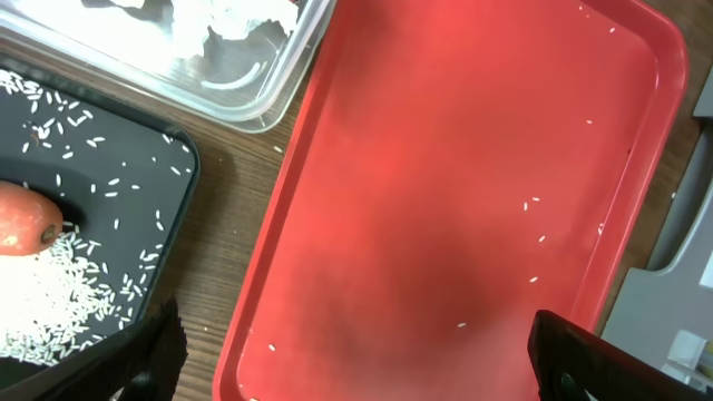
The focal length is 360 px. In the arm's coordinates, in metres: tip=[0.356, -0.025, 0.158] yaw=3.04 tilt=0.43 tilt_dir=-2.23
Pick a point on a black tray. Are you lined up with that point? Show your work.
Black tray: at (133, 167)
Going straight down, the gripper lands at: (299, 226)
Gap right in the image ≈ -0.106 m
Gap up in the image ≈ 0.040 m
Image right, in the arm's axes = (cos(yaw), sin(yaw)) = (cos(3.04), sin(3.04)) = (-0.995, 0.101)
Image up, in the arm's axes = (-sin(yaw), cos(yaw)) = (-0.101, -0.995)
Move = gap right × image right + gap up × image up = -0.106 × (-0.995, 0.101) + 0.040 × (-0.101, -0.995) = (0.101, -0.051) m
Goal = tip + move = (0.356, -0.025) + (0.101, -0.051) = (0.457, -0.076) m
Length of the move = √(0.101² + (-0.051)²) = 0.113 m
Lined up (within 0.02 m)? 0.113 ≥ 0.02, so no
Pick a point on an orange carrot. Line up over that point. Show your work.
Orange carrot: at (28, 217)
Going straight down, the gripper lands at: (299, 226)
Gap right in the image ≈ -0.150 m
Gap up in the image ≈ 0.013 m
Image right, in the arm's axes = (cos(yaw), sin(yaw)) = (cos(3.04), sin(3.04)) = (-0.995, 0.101)
Image up, in the arm's axes = (-sin(yaw), cos(yaw)) = (-0.101, -0.995)
Move = gap right × image right + gap up × image up = -0.150 × (-0.995, 0.101) + 0.013 × (-0.101, -0.995) = (0.148, -0.028) m
Goal = tip + move = (0.356, -0.025) + (0.148, -0.028) = (0.504, -0.053) m
Length of the move = √(0.148² + (-0.028)²) = 0.151 m
Already lined up (within 0.02 m)? 0.151 ≥ 0.02, so no
